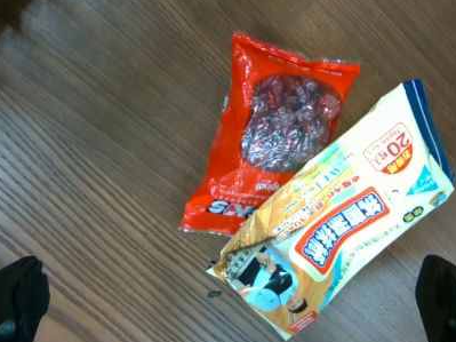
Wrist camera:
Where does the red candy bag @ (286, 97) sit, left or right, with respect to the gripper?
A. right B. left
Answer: A
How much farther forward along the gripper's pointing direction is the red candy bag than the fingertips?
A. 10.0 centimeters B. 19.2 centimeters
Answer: B
